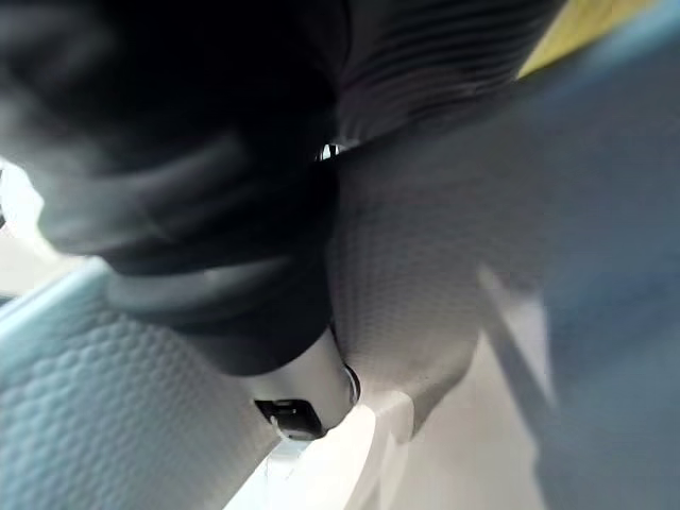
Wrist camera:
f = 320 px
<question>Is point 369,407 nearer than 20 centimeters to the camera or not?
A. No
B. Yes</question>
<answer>B</answer>
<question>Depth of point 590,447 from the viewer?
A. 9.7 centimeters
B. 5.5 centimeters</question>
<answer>A</answer>
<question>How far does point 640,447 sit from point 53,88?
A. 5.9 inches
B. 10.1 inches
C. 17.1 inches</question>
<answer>A</answer>
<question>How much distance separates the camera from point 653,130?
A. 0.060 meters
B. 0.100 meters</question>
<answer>A</answer>
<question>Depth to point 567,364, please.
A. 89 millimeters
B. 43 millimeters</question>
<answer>A</answer>
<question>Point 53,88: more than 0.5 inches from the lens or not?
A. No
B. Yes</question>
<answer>B</answer>
